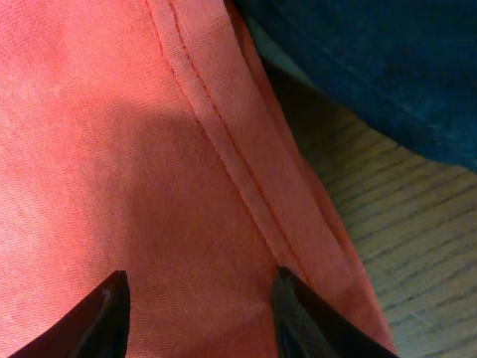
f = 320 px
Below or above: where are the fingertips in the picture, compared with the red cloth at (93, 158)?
Below.
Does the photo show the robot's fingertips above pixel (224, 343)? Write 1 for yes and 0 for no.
1.
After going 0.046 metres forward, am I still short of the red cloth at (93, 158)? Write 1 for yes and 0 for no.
0
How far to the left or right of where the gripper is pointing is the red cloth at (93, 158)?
Left 3.3 centimetres.
